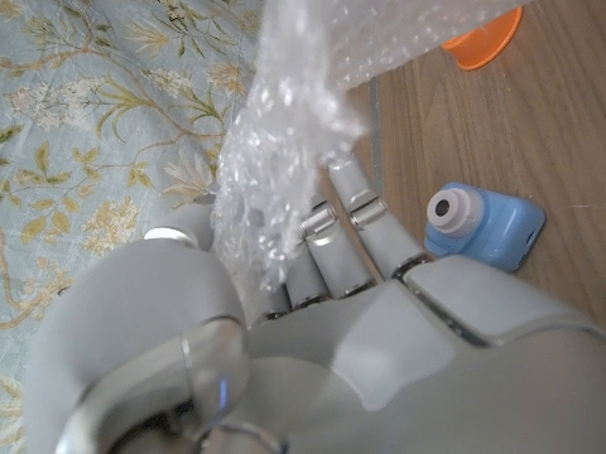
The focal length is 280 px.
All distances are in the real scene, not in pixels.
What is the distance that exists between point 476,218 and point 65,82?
0.657m

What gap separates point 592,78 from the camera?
0.210 meters

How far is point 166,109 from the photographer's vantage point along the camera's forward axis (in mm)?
553

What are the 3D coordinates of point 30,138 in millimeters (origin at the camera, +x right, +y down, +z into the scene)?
(-441, -133, 422)

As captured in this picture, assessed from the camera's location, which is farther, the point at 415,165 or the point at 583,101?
the point at 415,165

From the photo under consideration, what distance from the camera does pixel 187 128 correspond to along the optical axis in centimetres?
56.1

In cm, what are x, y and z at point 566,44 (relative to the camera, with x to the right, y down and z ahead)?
(19.3, -12.4, 22.9)

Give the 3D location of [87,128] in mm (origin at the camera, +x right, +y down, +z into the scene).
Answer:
(-376, -159, 463)

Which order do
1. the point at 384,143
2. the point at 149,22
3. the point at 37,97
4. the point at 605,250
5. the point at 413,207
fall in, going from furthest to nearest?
1. the point at 149,22
2. the point at 37,97
3. the point at 384,143
4. the point at 413,207
5. the point at 605,250

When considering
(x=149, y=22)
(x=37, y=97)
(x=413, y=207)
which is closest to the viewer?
(x=413, y=207)

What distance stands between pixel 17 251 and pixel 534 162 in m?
0.593

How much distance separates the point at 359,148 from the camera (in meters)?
0.450

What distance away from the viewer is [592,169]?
0.198m

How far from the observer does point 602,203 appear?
190 mm

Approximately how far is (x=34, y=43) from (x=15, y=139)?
0.650 ft

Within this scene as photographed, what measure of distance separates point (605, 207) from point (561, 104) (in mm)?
78

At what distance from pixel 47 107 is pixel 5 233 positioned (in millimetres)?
217

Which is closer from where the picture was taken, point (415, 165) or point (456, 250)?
point (456, 250)

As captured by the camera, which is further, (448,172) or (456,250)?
(448,172)

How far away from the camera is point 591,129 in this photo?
0.669ft

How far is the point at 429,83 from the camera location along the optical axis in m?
0.345

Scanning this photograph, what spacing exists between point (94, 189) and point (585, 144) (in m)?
0.571

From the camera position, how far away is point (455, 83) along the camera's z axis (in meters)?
0.311
